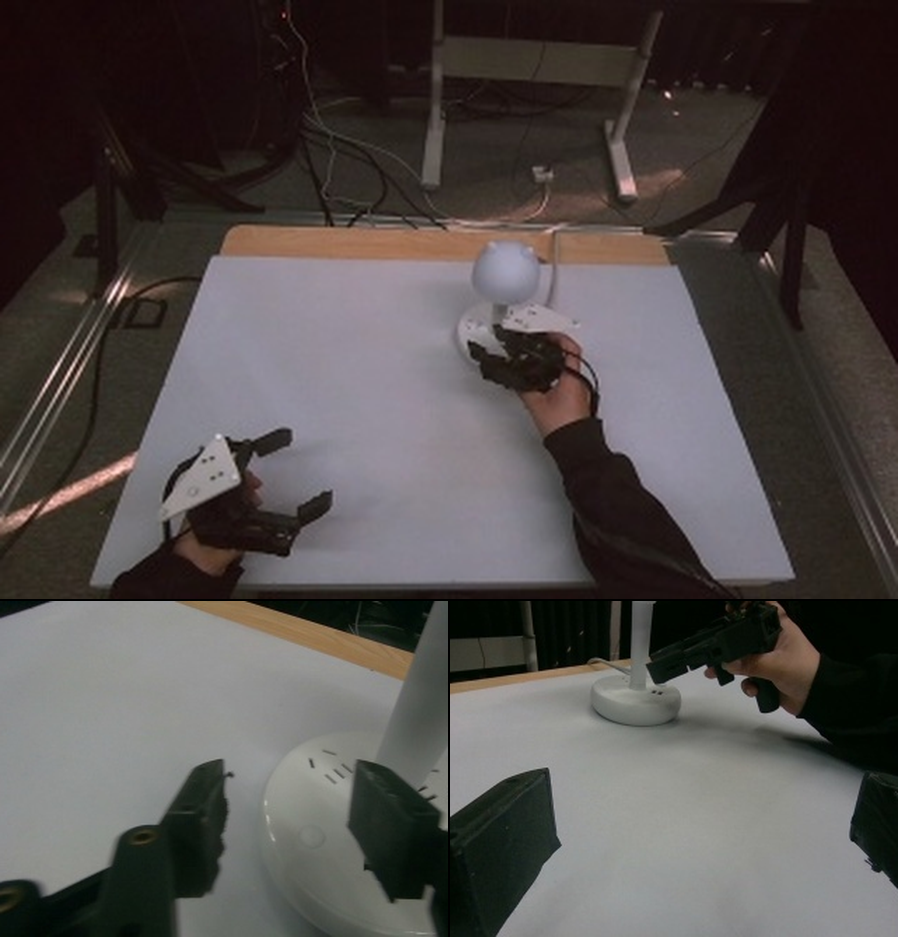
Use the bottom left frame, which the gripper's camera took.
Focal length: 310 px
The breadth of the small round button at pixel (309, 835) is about 1.1 centimetres.
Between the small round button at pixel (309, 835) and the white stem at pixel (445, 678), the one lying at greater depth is the small round button.
